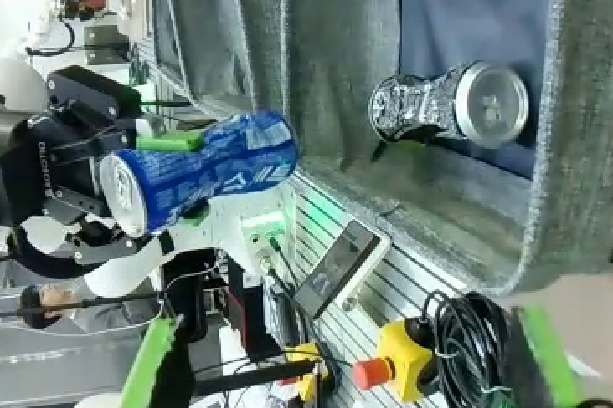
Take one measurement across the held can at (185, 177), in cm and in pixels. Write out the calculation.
True size ≈ 13.4 cm
Edges: (106, 200), (296, 147)
Size in pixels = sqrt((296 - 106)^2 + (200 - 147)^2) = 197 px
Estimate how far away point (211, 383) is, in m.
0.772
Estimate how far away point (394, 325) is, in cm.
73.1
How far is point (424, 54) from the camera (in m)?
0.442
